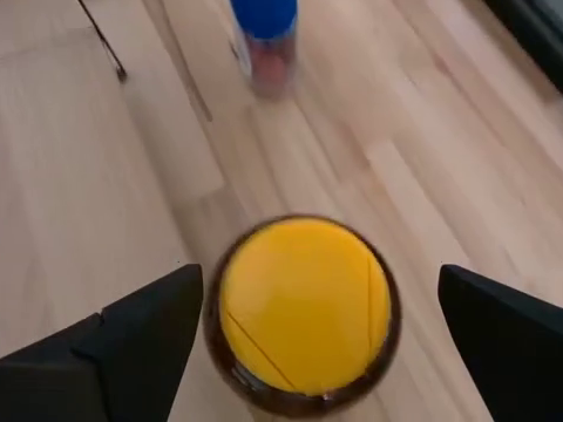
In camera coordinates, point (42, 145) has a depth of 22.3 centimeters.
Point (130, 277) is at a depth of 19.7 centimeters.
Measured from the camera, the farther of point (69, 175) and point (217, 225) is point (217, 225).
